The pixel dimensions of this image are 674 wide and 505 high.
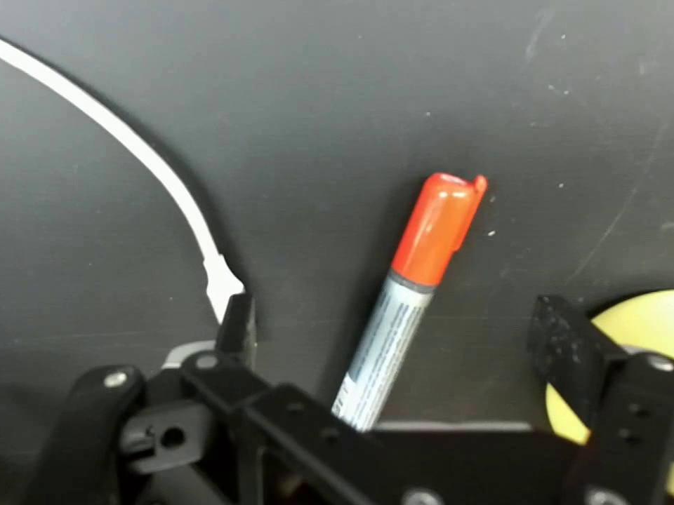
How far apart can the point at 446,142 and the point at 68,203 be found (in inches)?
5.29

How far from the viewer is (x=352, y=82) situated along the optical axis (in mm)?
169

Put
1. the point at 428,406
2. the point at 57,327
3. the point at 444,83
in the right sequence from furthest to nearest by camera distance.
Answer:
the point at 428,406 → the point at 57,327 → the point at 444,83

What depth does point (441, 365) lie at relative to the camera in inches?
8.63

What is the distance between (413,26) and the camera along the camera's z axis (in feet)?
0.539

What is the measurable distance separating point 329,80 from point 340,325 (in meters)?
0.094

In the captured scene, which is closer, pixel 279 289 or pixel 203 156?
pixel 203 156

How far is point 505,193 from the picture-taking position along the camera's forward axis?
19.0 centimetres

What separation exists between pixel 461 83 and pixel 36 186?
149 mm

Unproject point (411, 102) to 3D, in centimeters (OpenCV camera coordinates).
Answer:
(2.5, -5.0, 17.4)

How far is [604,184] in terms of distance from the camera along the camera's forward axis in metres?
0.192

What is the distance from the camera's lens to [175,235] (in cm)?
18.5

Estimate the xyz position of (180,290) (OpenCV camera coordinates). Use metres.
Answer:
(-0.060, 0.015, 0.194)

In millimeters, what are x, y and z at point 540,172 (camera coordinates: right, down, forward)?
(71, -28, 188)

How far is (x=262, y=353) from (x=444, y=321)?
0.075 m

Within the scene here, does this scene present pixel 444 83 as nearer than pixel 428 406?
Yes

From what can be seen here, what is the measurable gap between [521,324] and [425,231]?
0.223 feet

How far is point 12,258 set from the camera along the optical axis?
183 millimetres

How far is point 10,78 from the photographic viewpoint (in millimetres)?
159

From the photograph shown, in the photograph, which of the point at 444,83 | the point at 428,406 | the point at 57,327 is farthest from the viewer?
the point at 428,406

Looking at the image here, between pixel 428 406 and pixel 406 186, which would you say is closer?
pixel 406 186

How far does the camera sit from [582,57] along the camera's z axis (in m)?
0.174
